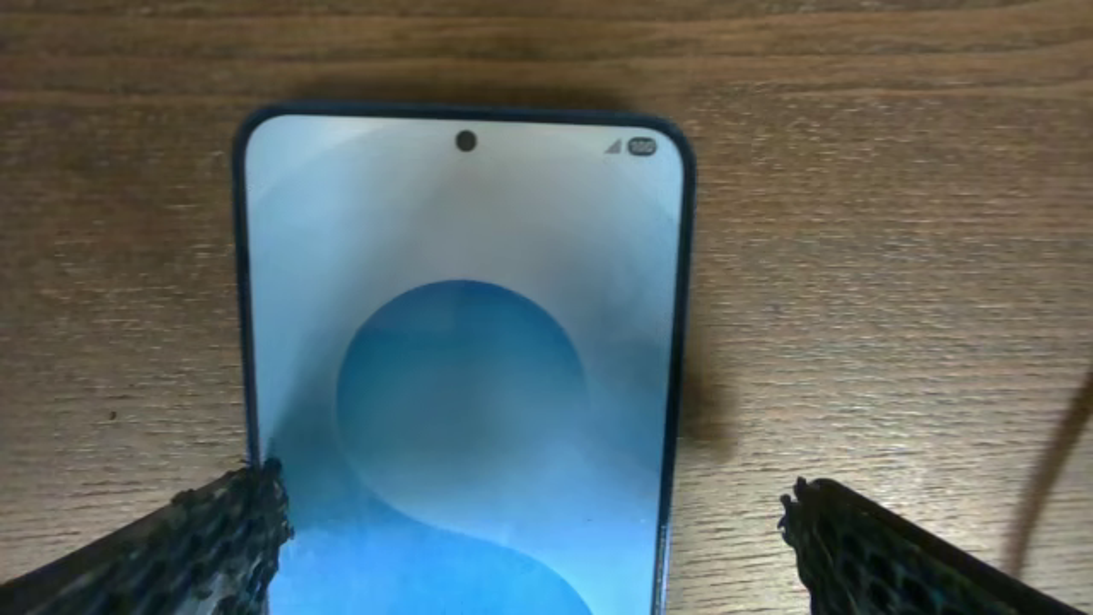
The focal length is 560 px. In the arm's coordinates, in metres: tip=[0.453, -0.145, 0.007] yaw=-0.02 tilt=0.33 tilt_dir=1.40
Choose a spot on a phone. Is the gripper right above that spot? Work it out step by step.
Phone: at (465, 236)
Where the gripper would land: (540, 485)
Offset right in the picture ≈ -0.013 m
Offset up in the picture ≈ 0.046 m
Picture right, in the arm's axes = (cos(yaw), sin(yaw)) = (cos(-0.02), sin(-0.02)) = (1.000, -0.020)
Picture up, in the arm's axes = (-sin(yaw), cos(yaw)) = (0.020, 1.000)
Move = offset right × picture right + offset up × picture up = -0.013 × (1.000, -0.020) + 0.046 × (0.020, 1.000) = (-0.012, 0.046) m
Goal = tip + move = (0.453, -0.145) + (-0.012, 0.046) = (0.441, -0.099) m
Length of the move = √((-0.012)² + 0.046²) = 0.048 m
Lined up (within 0.02 m)? 0.048 ≥ 0.02, so no
